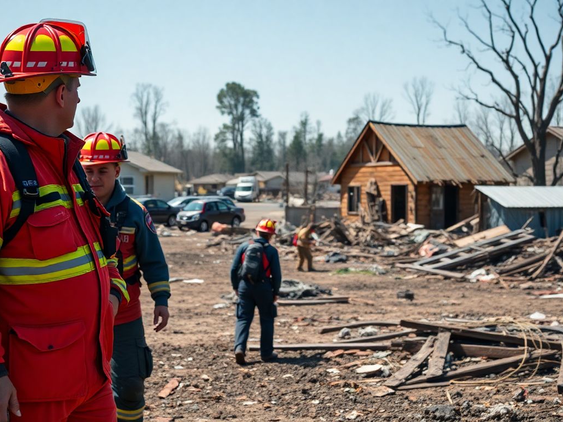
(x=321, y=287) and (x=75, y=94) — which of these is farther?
(x=321, y=287)

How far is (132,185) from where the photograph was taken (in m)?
44.2

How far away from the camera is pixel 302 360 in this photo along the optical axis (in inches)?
295

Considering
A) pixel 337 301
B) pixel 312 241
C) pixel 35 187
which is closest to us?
pixel 35 187

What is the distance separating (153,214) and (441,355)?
2669cm

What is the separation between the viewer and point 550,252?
15705mm

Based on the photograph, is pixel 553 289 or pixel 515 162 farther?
pixel 515 162

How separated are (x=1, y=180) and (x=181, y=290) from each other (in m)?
11.6

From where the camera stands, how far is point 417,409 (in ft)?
18.0

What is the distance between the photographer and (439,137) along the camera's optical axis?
3034cm

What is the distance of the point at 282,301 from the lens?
11.5 m

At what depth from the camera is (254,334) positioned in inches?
354

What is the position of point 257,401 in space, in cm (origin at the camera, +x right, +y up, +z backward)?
(-24, -187, -598)

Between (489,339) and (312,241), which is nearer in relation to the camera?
(489,339)

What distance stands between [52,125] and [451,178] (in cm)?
2550

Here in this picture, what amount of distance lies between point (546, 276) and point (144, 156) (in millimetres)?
40195

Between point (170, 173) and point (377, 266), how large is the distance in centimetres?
3331

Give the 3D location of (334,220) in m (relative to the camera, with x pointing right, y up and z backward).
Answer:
(1.98, -0.34, -22.88)

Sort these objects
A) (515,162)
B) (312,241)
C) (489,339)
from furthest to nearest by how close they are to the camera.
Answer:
(515,162)
(312,241)
(489,339)

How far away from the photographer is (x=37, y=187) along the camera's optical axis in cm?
223

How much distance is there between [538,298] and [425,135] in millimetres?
18701

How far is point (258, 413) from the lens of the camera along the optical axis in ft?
18.4

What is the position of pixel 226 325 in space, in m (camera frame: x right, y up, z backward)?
(-0.88, -1.81, -9.65)
